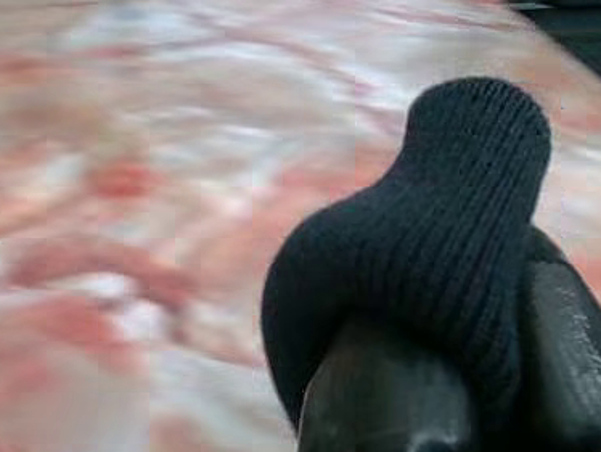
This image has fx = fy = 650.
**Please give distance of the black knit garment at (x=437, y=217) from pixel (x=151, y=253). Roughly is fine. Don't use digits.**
twenty-seven centimetres

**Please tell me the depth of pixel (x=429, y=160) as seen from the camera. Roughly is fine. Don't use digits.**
eight centimetres

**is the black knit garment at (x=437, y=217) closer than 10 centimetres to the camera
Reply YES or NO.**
YES

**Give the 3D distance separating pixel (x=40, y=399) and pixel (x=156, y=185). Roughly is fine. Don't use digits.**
sixteen centimetres

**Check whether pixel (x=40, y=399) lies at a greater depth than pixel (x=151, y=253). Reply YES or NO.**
NO

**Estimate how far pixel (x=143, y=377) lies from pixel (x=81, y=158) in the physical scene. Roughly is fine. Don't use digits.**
twenty-one centimetres

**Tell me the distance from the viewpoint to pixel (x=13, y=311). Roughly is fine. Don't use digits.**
thirty centimetres

